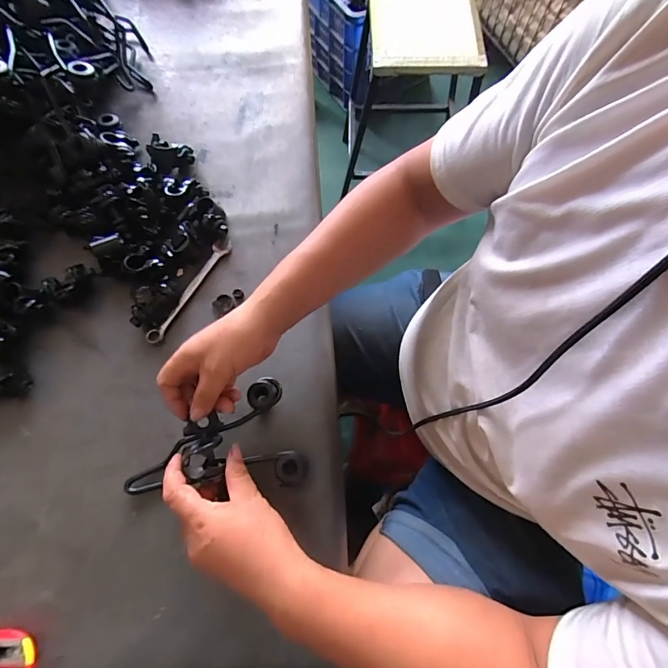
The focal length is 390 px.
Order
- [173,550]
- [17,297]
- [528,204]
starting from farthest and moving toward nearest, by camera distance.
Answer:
1. [17,297]
2. [173,550]
3. [528,204]

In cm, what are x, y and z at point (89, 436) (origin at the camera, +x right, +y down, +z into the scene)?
(-27.4, 11.5, 43.4)

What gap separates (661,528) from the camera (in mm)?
222

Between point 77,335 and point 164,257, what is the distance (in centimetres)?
14.7

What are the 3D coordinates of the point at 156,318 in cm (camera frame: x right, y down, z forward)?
(-22.3, -2.0, 48.7)

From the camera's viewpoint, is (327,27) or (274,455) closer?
(274,455)

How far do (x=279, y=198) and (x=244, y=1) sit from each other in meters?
0.405

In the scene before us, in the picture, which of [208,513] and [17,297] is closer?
[208,513]

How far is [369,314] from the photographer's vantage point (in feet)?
1.922

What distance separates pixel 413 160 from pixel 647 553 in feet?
1.195

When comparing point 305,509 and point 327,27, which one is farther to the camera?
point 327,27

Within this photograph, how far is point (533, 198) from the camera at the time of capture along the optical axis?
266mm

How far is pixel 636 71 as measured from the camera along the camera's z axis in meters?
0.211

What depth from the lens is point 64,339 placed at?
0.490m

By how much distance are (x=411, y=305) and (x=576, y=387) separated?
1.131 ft

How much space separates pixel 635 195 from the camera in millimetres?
213

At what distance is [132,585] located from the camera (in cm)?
40.4

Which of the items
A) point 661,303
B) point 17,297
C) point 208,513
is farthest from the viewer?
point 17,297

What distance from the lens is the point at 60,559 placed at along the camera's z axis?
0.416m

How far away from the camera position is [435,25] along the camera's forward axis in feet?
3.406

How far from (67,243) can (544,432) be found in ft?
2.001

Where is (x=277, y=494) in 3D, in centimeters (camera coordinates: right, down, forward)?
(-6.2, 17.8, 42.9)

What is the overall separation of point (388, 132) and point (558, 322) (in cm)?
142.0
